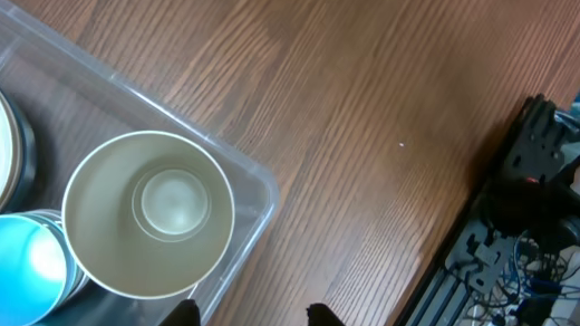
Question: Counting the beige paper cup at pixel (148, 199) and the light blue cup at pixel (7, 277), how many lie further left in the image than the light blue cup at pixel (7, 277): one or none?
Answer: none

Question: Which has fewer pixel columns between it and the image's right edge: the light blue cup at pixel (7, 277) or the beige paper cup at pixel (148, 199)?
Answer: the beige paper cup

